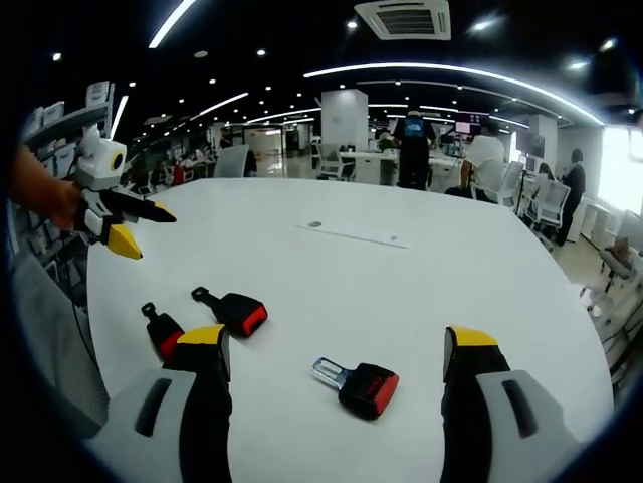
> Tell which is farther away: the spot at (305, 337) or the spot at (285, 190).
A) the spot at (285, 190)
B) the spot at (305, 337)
A
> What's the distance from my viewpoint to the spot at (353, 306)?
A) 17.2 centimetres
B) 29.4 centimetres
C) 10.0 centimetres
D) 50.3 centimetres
B
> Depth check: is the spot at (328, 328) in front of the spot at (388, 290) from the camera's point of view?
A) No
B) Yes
B
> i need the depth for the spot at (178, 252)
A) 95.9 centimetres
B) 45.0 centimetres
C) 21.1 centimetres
B
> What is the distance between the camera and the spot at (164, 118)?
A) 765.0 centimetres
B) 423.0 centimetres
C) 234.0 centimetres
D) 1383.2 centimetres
B
